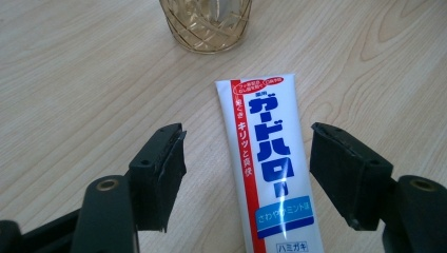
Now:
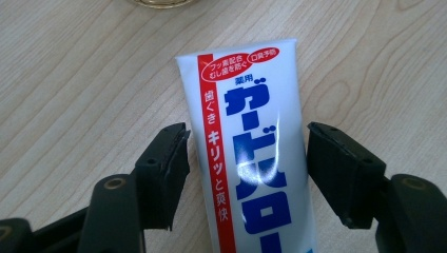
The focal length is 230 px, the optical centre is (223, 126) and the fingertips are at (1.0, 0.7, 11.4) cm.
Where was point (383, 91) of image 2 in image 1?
[356, 109]
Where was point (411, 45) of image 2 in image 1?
[372, 82]
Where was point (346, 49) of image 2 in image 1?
[328, 82]
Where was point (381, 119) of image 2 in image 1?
[356, 128]
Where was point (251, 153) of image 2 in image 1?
[266, 135]
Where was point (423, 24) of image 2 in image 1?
[379, 69]
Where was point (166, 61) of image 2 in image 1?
[206, 85]
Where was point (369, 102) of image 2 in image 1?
[347, 116]
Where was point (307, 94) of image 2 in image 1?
[303, 109]
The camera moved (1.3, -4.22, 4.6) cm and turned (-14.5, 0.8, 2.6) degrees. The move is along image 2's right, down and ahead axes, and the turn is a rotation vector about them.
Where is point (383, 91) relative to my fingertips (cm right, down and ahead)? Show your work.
Same point in image 1: (356, 109)
Lens distortion: small
Corrected for the turn = (356, 109) rotated by (14.5, -0.8, -2.6) degrees = (357, 42)
Disparity in y = 42 - 91 = -49 px
Pixels from centre = 42 - 126 = -84 px
Depth = (focal length * move down - pixels from centre * move ahead) / disparity = (230 * (-4.22) - (-84) * 4.6) / (-49) = (-970.6 - (-386.4)) / (-49) = -584.2 / (-49) = 11.9 cm
Right of the camera ~ 8.4 cm
Down from the camera ~ -1.9 cm
From the fingertips = (right, down, depth) - fingertips = (8.4, -1.9, 11.9) - (1.0, 0.7, 11.4) = (7.4, -2.6, 0.5) cm
Between the fingers? no
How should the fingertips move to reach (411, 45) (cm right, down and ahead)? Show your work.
Same point in image 1: (372, 82)
Lens distortion: small
Corrected for the turn = (372, 82) rotated by (14.5, -0.8, -2.6) degrees = (377, 10)
Disparity in y = 10 - 45 = -35 px
Pixels from centre = 10 - 126 = -116 px
Depth = (focal length * move down - pixels from centre * move ahead) / disparity = (230 * (-4.22) - (-116) * 4.6) / (-35) = (-970.6 - (-533.6)) / (-35) = -437 / (-35) = 12.5 cm
Right of the camera = (x - centre x) * depth / focal length = (411 - 223) * 12.5 / 230 = 10.2 cm
Down from the camera = (y - centre y) * depth / focal length = (45 - 126) * 12.5 / 230 = -4.4 cm
From the fingertips = (right, down, depth) - fingertips = (10.2, -4.4, 12.5) - (1.0, 0.7, 11.4) = (9.2, -5.1, 1.1) cm
Between the fingers? no
